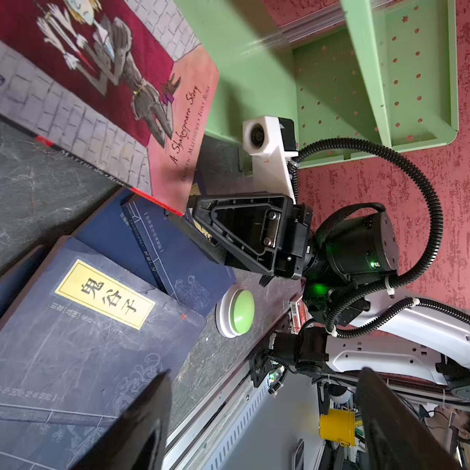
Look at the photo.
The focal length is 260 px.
(1) If this image were rotated 180 degrees, which side of the gripper would the book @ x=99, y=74 be on, left or right?
Solution: right
(2) If the camera rolled a half turn around its lens axis, which side of the image would the book be on, right or left?
Solution: right
